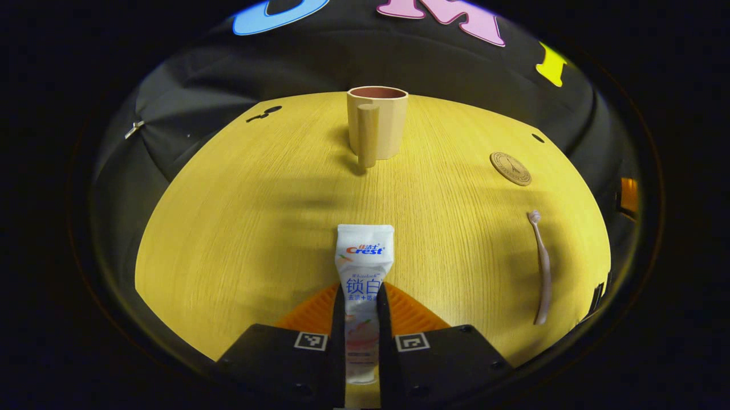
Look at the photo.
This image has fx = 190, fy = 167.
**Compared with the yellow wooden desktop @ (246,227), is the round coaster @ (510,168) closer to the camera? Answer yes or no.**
No.

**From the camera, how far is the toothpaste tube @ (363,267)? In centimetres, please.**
Approximately 12.5 centimetres.

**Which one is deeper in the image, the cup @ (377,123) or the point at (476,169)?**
The point at (476,169).

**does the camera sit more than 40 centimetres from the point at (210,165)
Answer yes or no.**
No.

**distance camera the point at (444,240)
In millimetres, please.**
Approximately 164 millimetres.

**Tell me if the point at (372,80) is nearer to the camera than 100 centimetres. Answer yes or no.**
Yes.

